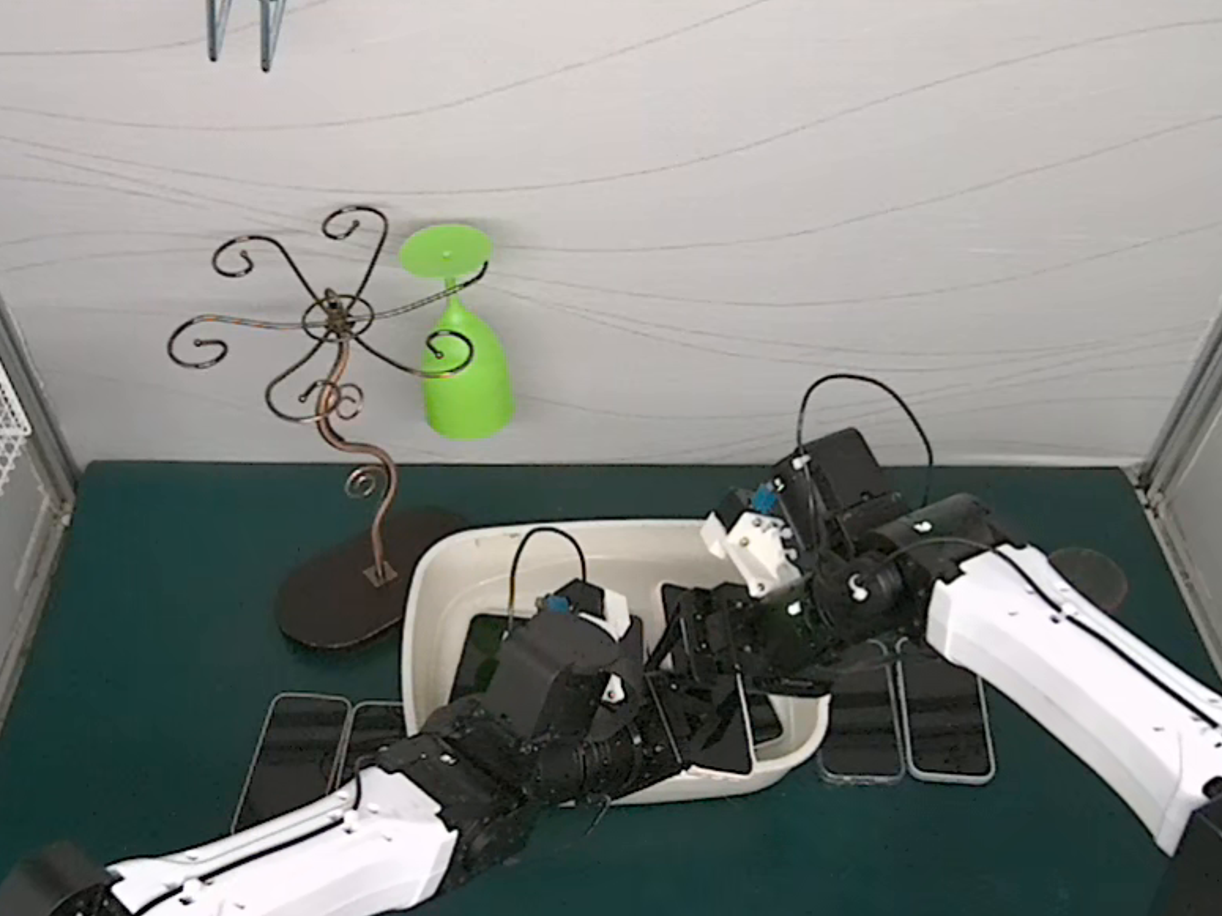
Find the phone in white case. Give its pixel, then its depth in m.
(869, 749), 1.013 m
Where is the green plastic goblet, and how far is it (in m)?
(469, 383), 1.012 m
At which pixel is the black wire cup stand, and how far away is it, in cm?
(347, 314), 91.7 cm
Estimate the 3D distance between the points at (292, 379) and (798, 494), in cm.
38.6
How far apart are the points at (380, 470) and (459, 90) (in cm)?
32.8
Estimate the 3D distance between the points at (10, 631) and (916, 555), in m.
0.931
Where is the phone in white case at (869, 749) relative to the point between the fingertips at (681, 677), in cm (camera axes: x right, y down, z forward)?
17.8, 7.5, 14.0
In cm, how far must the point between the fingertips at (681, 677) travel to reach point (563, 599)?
13.2
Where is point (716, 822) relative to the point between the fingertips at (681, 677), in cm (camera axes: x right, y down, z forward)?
4.0, 13.3, 11.3
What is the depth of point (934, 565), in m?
0.623
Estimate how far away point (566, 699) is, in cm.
66.0
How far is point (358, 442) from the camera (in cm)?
100.5
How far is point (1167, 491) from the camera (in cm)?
126.0
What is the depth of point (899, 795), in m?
1.010
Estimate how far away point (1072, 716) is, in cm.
56.4
